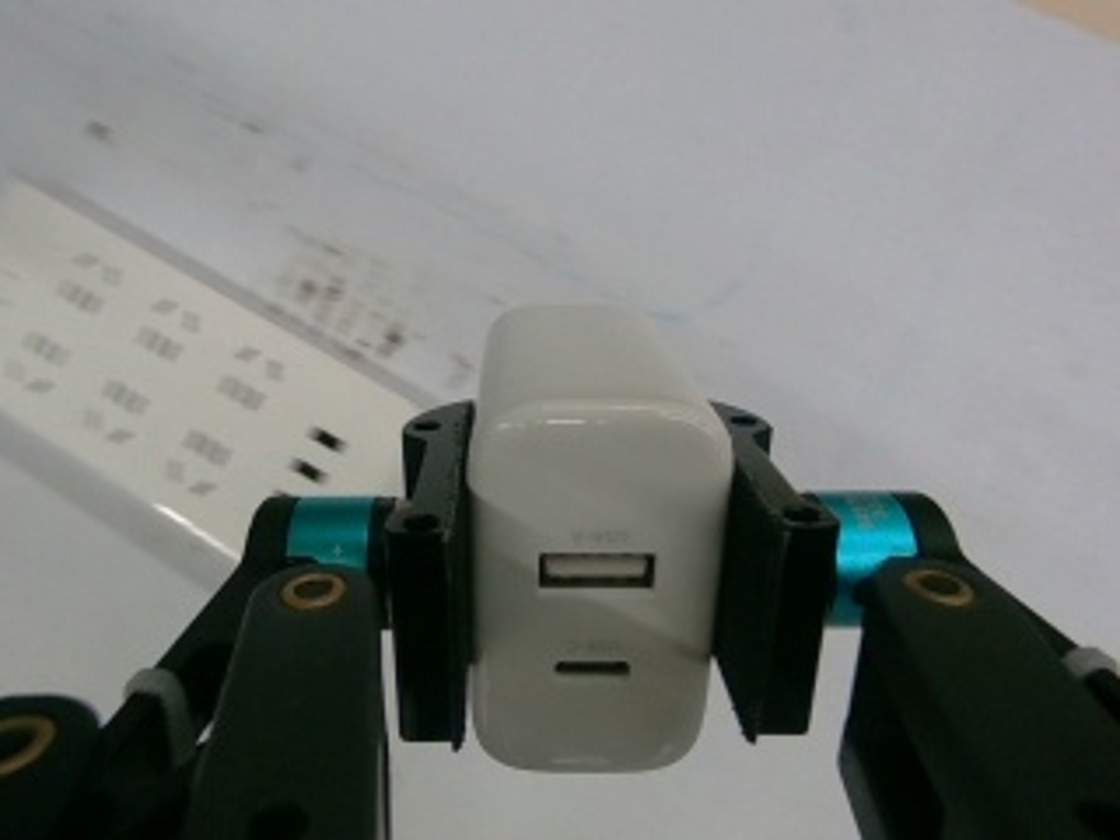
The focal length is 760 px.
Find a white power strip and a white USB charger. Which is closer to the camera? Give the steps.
White power strip: pixel (141, 372), depth ~ 29.9 cm
White USB charger: pixel (600, 446), depth ~ 8.6 cm
Compare the depths: 8.6 < 29.9
Closer: white USB charger
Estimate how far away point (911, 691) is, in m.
0.06
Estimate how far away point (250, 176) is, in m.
0.34
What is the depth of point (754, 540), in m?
0.08
